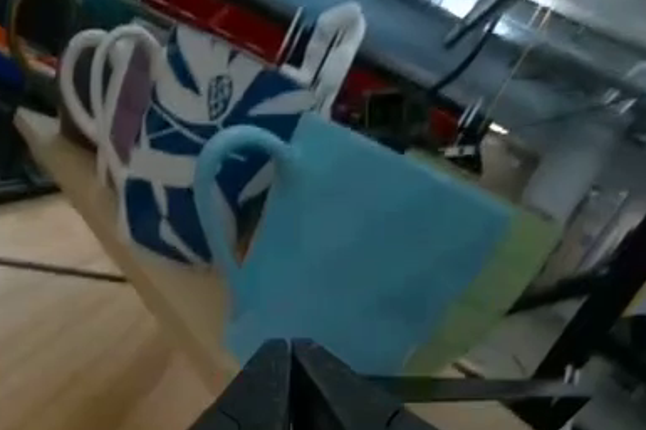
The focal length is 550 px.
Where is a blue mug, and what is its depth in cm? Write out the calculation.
Position in the image: (380, 234)
Edges: (196, 200), (447, 313)
Apparent size = √((447 − 196)² + (313 − 200)²) = 275 px
Real size ≈ 9.8 cm
Depth = focal length × real size ÷ apparent size = 550 × 9.8 ÷ 275 = 19.6 cm
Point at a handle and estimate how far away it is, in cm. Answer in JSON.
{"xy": [240, 136], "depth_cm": 18.7}
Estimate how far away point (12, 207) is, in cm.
63.6
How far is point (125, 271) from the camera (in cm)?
27.0
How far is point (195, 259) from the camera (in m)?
0.282
